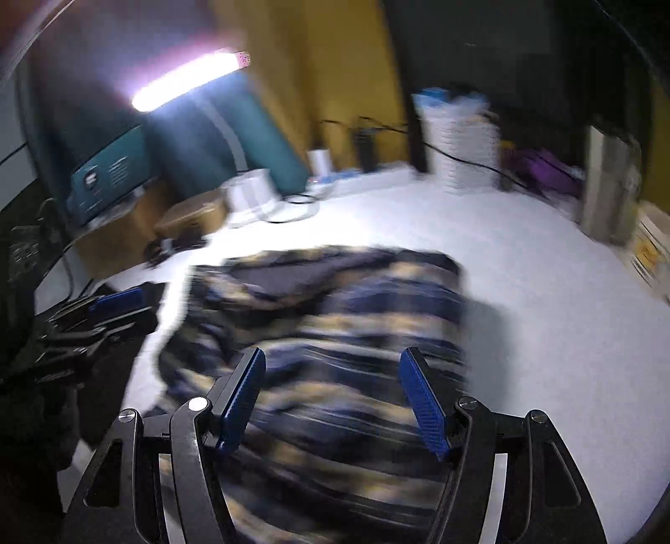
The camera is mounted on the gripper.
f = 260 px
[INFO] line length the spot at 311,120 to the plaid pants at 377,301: 41.1 cm.
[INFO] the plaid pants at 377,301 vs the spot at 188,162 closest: The plaid pants at 377,301.
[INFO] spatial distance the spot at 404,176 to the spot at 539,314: 33.7 cm.
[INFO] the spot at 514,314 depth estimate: 18.6 cm.
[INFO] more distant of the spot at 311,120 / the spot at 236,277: The spot at 311,120.
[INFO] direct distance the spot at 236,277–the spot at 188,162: 42.8 cm.
